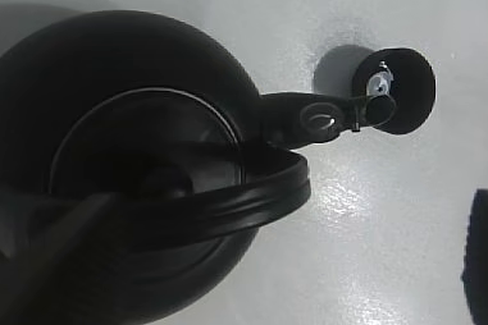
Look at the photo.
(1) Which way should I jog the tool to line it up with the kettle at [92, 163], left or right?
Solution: left
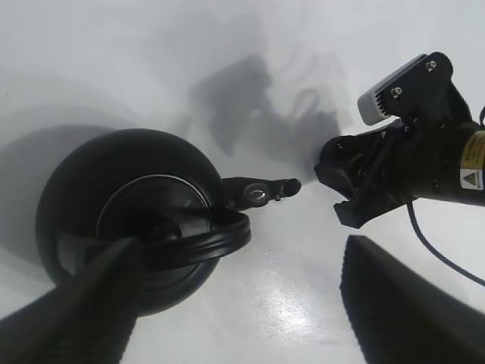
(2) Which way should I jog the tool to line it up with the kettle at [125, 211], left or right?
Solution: left
